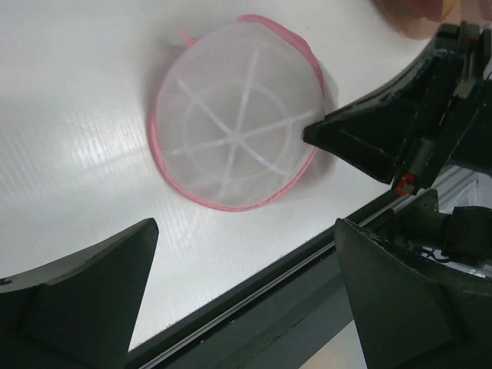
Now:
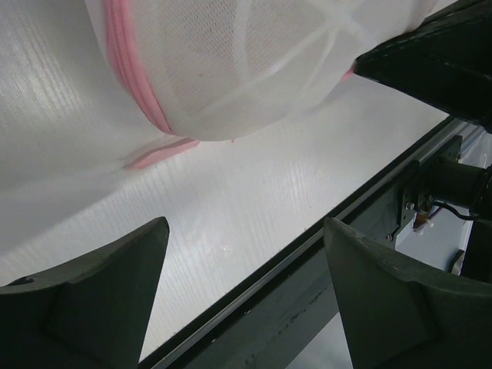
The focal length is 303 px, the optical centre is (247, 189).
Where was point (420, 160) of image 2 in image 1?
[394, 209]
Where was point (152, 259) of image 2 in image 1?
on the gripper
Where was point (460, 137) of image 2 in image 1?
[434, 190]
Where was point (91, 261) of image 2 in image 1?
on the gripper
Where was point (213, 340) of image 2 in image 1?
[201, 341]
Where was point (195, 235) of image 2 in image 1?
[187, 245]
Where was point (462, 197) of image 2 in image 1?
[435, 241]
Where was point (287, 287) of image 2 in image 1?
[269, 306]
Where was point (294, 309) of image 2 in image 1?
[277, 329]
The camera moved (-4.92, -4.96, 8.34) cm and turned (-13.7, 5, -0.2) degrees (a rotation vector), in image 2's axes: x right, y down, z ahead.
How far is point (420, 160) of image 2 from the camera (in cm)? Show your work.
Same point in image 1: (394, 209)
Lens distortion: small
Corrected for the turn = (394, 209) rotated by (13.7, -5, 0.2) degrees = (364, 137)
Shift in x = 364 - 420 = -56 px
Pixels from centre = 364 - 247 = 117 px
Depth = (focal length * move right - pixels from centre * move ahead) / shift = (303 * (-4.92) - 117 * 8.34) / (-56) = (-1490.76 - 975.78) / (-56) = -2466.54 / (-56) = 44.0 cm
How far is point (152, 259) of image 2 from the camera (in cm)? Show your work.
Same point in image 1: it moves with the camera, so can't triangulate
Depth: about 12.7 cm
